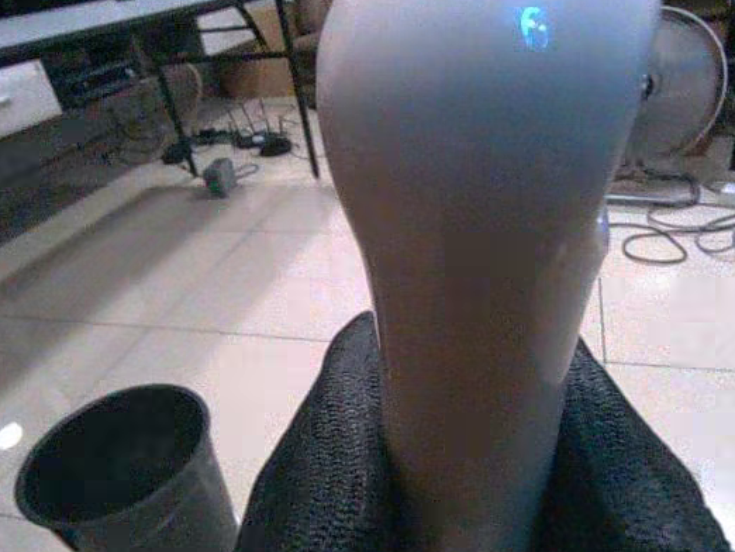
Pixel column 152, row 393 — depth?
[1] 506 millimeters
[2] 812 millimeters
2
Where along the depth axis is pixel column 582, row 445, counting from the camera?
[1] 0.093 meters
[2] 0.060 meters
2
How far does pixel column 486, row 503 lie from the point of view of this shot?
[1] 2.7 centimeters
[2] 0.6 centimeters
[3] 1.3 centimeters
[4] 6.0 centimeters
4
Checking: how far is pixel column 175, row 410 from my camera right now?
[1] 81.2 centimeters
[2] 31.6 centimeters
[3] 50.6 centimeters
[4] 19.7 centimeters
1
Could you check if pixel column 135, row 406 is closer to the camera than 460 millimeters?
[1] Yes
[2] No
2
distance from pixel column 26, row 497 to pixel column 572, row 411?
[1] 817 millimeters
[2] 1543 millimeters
1
